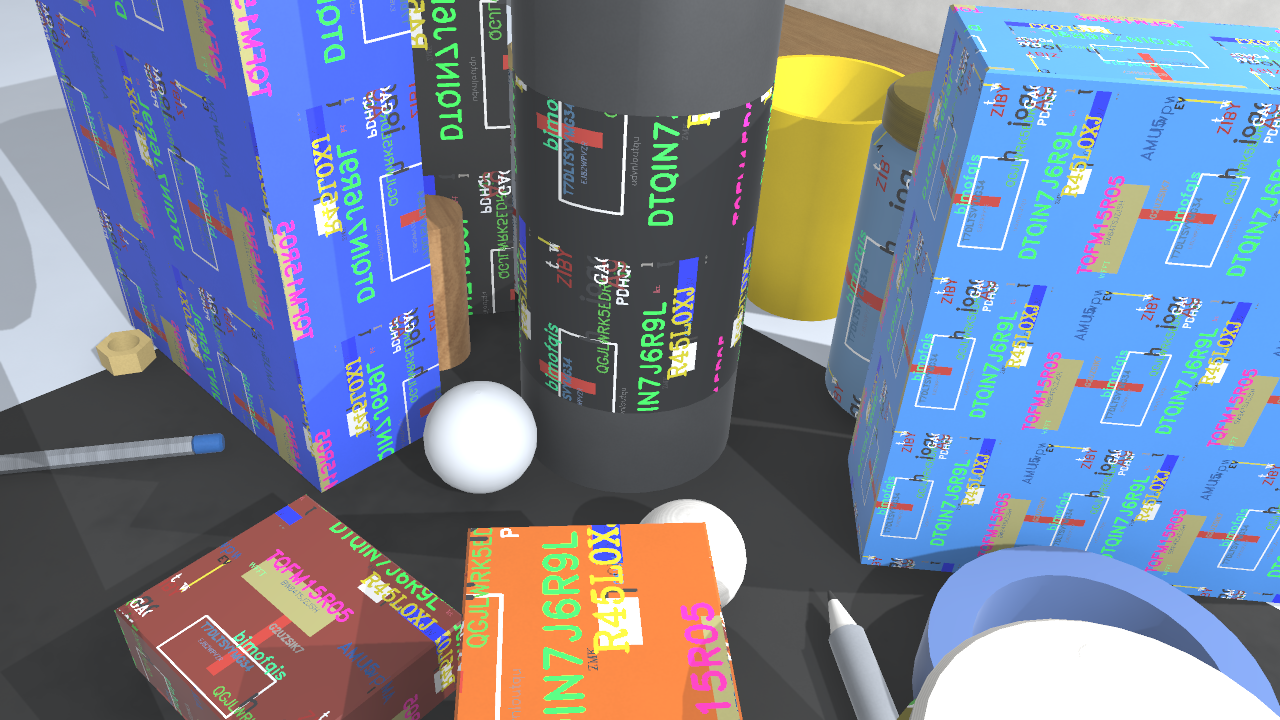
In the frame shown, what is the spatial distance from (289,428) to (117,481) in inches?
2.79

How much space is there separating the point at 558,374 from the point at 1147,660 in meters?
0.227

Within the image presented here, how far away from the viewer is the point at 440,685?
31.1 cm

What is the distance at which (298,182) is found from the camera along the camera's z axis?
1.049 ft

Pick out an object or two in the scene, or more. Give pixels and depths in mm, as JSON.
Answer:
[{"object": "ball", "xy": [480, 437], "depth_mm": 365}, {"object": "box", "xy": [295, 628], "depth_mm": 301}]

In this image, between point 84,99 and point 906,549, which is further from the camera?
point 84,99

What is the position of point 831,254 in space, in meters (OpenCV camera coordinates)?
(0.090, -0.049, 0.475)

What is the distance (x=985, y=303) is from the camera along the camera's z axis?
0.993 feet

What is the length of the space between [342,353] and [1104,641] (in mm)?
265

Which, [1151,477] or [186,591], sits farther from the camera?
[1151,477]

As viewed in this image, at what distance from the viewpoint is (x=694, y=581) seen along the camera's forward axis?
0.261 m

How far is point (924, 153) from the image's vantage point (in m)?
0.326

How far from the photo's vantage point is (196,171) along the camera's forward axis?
0.343m

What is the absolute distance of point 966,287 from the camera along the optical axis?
0.300 m

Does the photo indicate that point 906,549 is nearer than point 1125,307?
No

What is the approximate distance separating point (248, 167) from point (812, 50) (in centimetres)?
276.2

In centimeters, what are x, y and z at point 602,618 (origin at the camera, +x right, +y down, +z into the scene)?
(-0.9, 6.4, 25.0)

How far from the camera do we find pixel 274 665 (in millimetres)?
290
